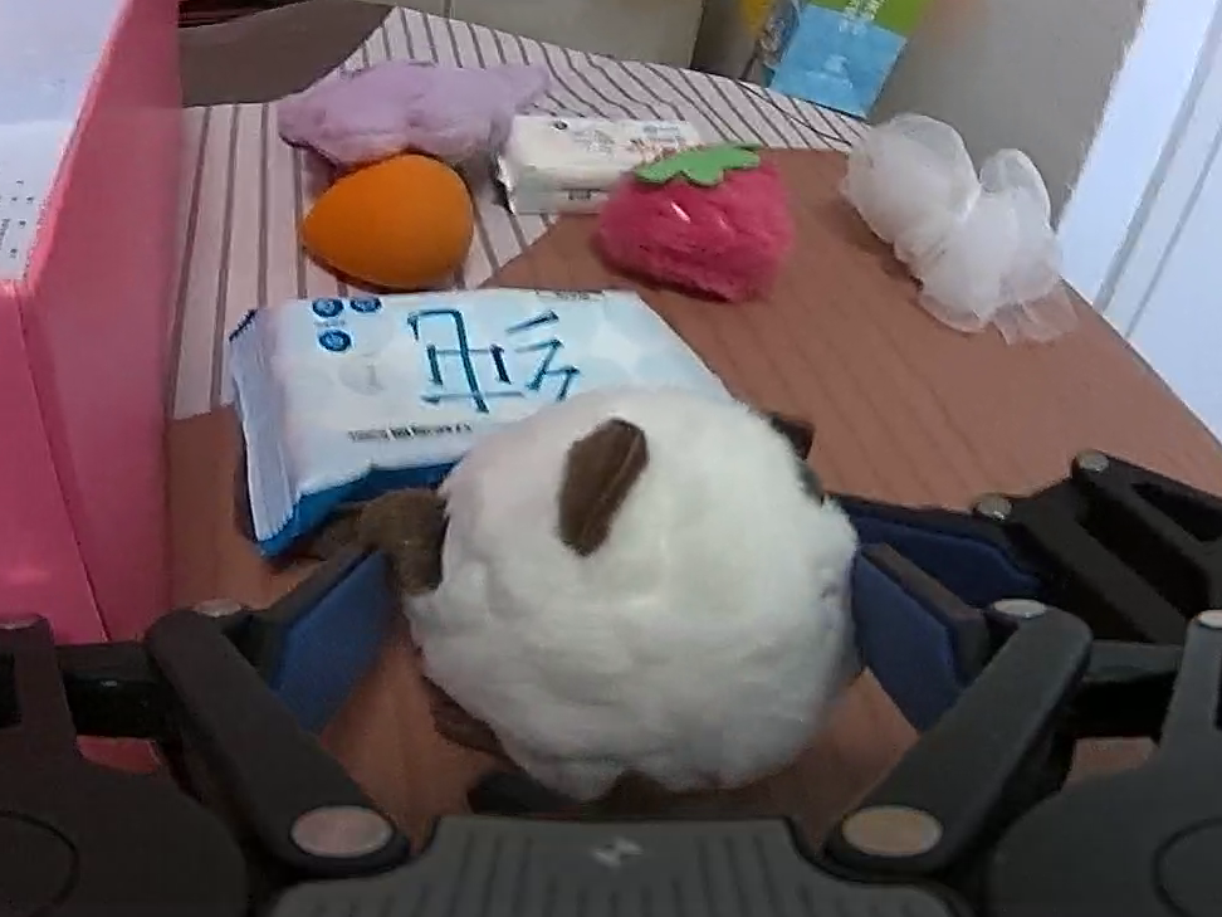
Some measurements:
To get to the white panda plush, which way along the depth axis does the small white wipes pack move, closer to the camera or farther from it? Return JSON.
Answer: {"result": "closer"}
Going by the picture alone, is the white panda plush up or down from the small white wipes pack? One word. Return JSON.
Answer: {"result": "down"}
Please say whether the white panda plush is too wide for gripper fingers that open to 100 mm. Return JSON.
Answer: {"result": false}
